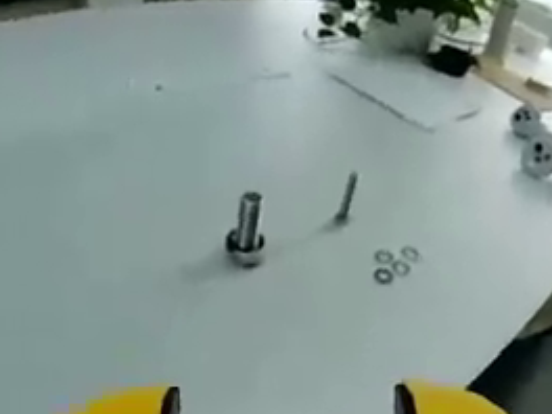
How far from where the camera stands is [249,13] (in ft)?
3.770

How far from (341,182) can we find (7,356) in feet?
1.322

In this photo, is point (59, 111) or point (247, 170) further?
point (59, 111)

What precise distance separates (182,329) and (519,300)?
332 millimetres

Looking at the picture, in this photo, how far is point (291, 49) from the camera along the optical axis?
92.3cm

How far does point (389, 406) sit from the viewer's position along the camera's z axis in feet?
0.984

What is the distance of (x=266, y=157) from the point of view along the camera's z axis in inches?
21.53

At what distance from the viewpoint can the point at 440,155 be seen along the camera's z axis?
24.54 inches

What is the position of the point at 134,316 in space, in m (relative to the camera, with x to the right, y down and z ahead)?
(-0.113, 0.088, 0.335)

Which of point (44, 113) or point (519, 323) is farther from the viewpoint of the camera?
point (44, 113)

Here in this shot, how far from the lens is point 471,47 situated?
124.7 centimetres

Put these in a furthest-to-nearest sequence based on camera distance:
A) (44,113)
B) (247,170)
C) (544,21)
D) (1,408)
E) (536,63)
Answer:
(544,21) > (536,63) > (44,113) > (247,170) > (1,408)

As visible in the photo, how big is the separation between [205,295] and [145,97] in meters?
0.394

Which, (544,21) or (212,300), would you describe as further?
(544,21)

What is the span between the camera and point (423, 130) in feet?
2.248

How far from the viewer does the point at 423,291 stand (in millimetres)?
401

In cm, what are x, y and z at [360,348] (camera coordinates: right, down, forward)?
(6.8, 11.4, 34.1)

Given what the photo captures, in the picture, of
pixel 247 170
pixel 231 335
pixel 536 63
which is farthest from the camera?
pixel 536 63

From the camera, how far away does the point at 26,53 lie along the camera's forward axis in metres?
0.751

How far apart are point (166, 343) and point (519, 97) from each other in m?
0.995

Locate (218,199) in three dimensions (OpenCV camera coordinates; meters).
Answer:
(-0.061, -0.008, 0.468)

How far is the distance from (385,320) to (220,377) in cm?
15.1

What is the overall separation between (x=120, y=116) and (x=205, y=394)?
1.402 ft
